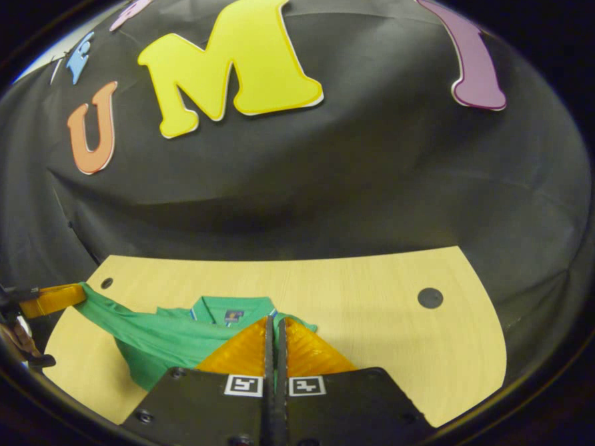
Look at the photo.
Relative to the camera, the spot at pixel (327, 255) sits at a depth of 491 mm.
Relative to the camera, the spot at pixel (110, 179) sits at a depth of 424 mm.
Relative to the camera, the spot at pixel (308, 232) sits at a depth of 458 mm.
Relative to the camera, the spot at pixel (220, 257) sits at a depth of 557 mm.
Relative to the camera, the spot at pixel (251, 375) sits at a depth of 68 mm.
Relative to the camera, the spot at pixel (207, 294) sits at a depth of 401 mm.
